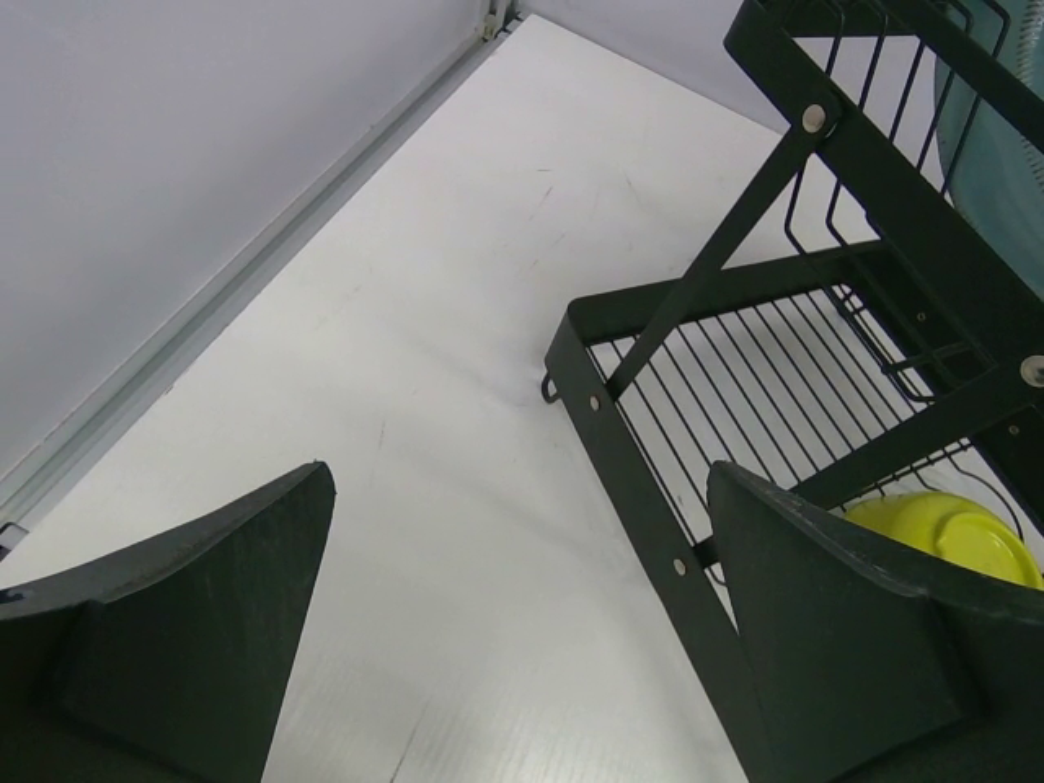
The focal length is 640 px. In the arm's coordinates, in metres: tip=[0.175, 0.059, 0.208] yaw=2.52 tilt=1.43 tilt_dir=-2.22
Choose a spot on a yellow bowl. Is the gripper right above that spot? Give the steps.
Yellow bowl: pixel (943, 526)
Where the gripper would land: (441, 643)
Gap right in the image ≈ 0.255 m
Gap up in the image ≈ 0.056 m
Image right, in the arm's axes = (cos(yaw), sin(yaw)) = (cos(2.52), sin(2.52)) = (-0.813, 0.582)
Image up, in the arm's axes = (-sin(yaw), cos(yaw)) = (-0.582, -0.813)
Move = gap right × image right + gap up × image up = 0.255 × (-0.813, 0.582) + 0.056 × (-0.582, -0.813) = (-0.240, 0.103) m
New position = tip + move = (0.175, 0.059) + (-0.240, 0.103) = (-0.065, 0.162) m
Length of the move = √((-0.240)² + 0.103²) = 0.261 m
Lined up (within 0.02 m)? 0.261 ≥ 0.02, so no
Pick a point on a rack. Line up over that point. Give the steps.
Rack: pixel (853, 406)
Where the gripper would land: (441, 643)
Gap right in the image ≈ 0.283 m
Gap up in the image ≈ 0.173 m
Image right, in the arm's axes = (cos(yaw), sin(yaw)) = (cos(2.52), sin(2.52)) = (-0.813, 0.582)
Image up, in the arm's axes = (-sin(yaw), cos(yaw)) = (-0.582, -0.813)
Move = gap right × image right + gap up × image up = 0.283 × (-0.813, 0.582) + 0.173 × (-0.582, -0.813) = (-0.331, 0.024) m
New position = tip + move = (0.175, 0.059) + (-0.331, 0.024) = (-0.156, 0.083) m
Length of the move = √((-0.331)² + 0.024²) = 0.332 m
Lined up before the move (within 0.02 m)? 0.332 ≥ 0.02, so no
